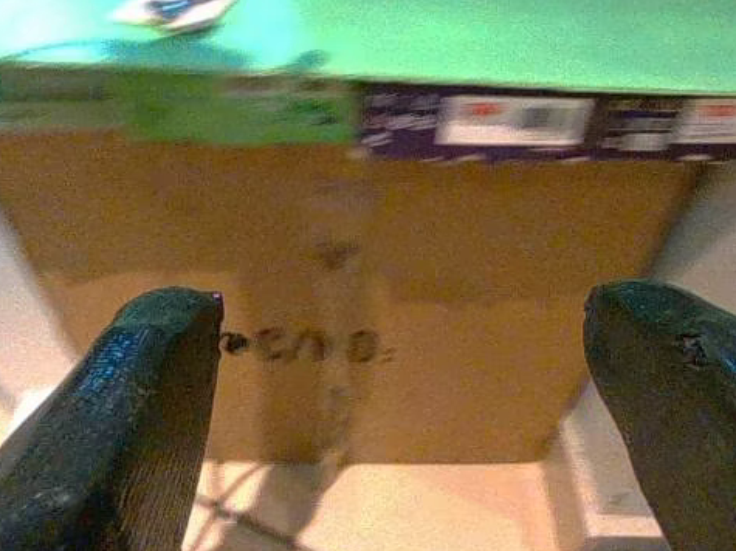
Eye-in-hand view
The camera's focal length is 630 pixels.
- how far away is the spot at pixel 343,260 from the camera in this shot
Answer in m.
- Approx. 0.490 m.
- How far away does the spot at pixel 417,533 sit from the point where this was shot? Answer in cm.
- Approx. 76.1 cm.
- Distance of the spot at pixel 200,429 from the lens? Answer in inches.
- Approx. 3.5 in.
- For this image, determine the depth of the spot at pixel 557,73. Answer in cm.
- Approx. 33.3 cm.
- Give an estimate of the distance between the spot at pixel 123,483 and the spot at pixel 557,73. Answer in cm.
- Approx. 32.5 cm.
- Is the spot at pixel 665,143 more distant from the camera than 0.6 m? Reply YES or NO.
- NO.
